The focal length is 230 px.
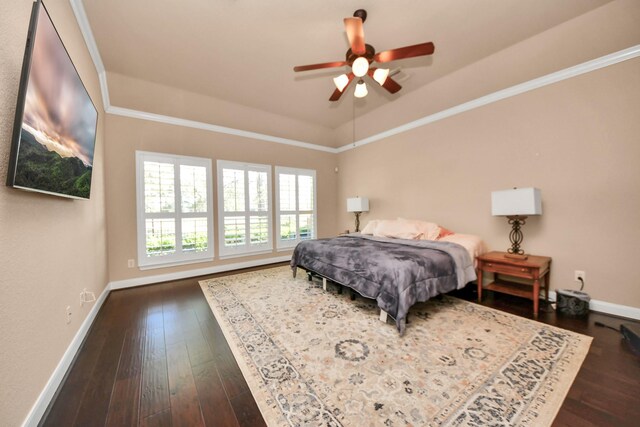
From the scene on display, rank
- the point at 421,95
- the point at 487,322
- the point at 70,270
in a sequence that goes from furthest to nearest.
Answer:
the point at 421,95
the point at 487,322
the point at 70,270

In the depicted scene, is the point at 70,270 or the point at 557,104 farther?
the point at 557,104

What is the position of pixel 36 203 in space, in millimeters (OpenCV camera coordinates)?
(-1732, -61, 1376)

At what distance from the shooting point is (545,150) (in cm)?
283

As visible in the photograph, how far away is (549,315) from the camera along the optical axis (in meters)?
2.45

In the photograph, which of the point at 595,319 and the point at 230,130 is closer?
the point at 595,319

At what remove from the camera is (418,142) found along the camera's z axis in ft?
13.7

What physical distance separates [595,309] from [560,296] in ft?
1.35

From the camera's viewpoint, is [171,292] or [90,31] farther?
[171,292]

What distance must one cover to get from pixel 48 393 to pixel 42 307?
53 centimetres

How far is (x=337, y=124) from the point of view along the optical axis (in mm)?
5223

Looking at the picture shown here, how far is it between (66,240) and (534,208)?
4539mm

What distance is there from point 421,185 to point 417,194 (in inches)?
7.1

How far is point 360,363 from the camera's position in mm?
1724

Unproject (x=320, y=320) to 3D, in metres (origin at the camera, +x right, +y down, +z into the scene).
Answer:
(0.01, 1.14, 2.39)

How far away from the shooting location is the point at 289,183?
203 inches

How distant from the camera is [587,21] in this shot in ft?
7.47

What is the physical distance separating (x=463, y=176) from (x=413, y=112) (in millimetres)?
1441

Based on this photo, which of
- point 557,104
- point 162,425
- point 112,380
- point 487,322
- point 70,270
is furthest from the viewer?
point 557,104

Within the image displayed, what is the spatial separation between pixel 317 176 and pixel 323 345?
424 centimetres

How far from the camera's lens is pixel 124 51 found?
2.72m

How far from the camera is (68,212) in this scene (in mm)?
1861

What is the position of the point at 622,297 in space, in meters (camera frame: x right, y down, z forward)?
(3.16, 0.88, 2.35)
